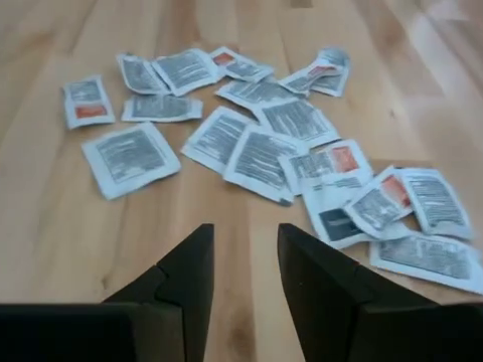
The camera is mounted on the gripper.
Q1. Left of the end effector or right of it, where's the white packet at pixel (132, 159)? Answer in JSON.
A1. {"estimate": "left"}

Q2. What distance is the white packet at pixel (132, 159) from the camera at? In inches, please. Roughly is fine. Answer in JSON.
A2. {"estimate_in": 9}

